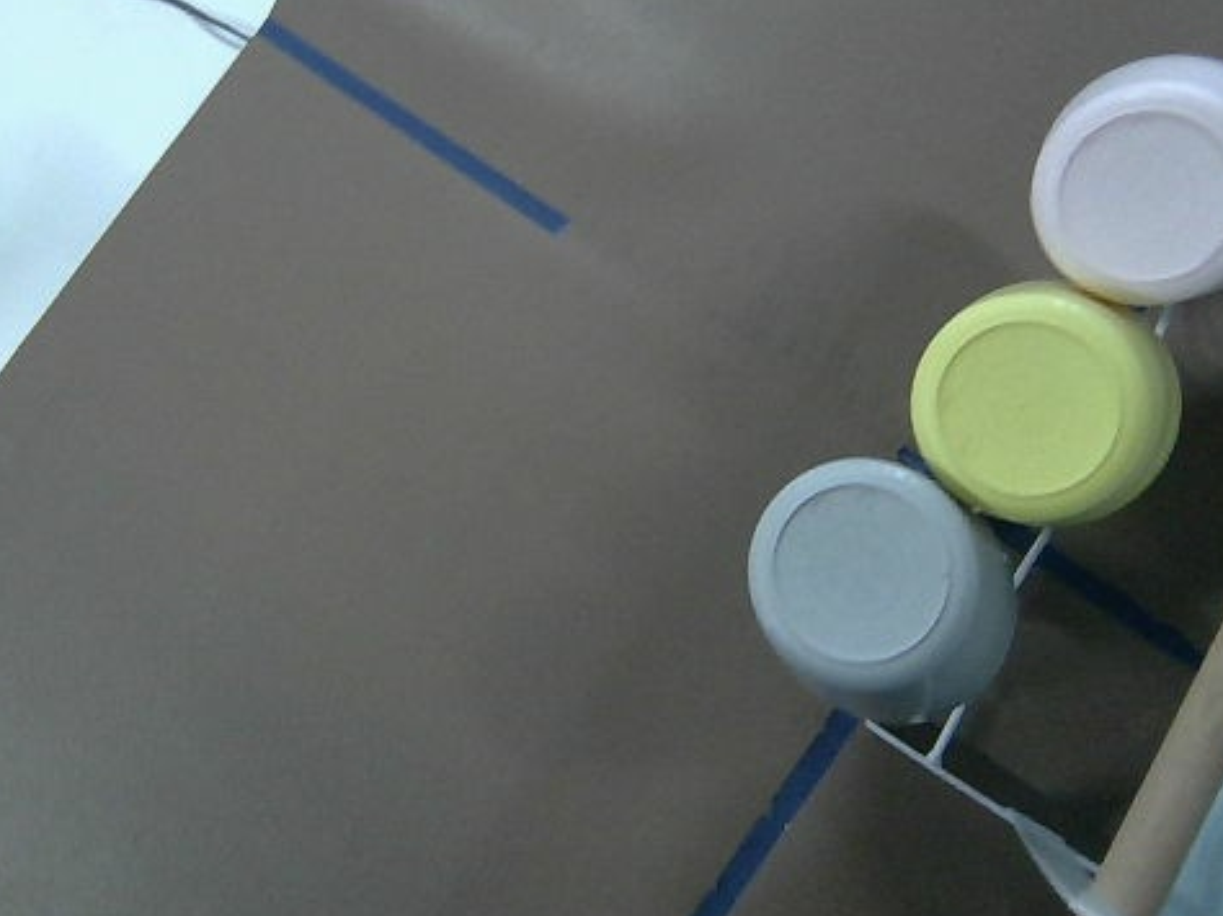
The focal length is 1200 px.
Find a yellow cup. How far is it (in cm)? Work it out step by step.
Position in the image: (1046, 396)
Edge pixels: (924, 352), (1164, 459)
Apparent size = √((1164 - 924)² + (459 - 352)²) = 263 px
Actual size ≈ 6.5 cm
Depth = focal length × actual size / apparent size = 1200 × 6.5 / 263 = 29.7 cm
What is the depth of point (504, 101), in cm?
54.3
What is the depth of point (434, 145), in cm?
54.7
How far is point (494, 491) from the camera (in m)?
0.498
